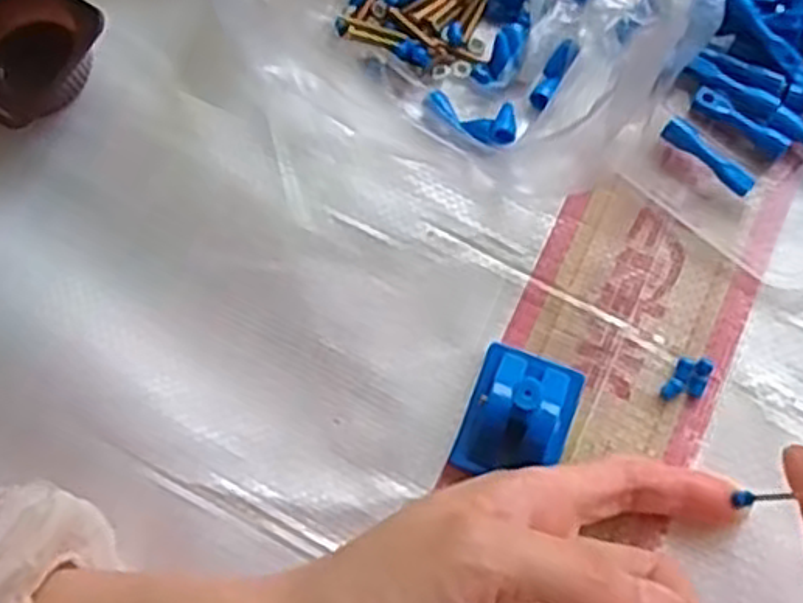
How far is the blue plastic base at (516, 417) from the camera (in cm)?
32.6
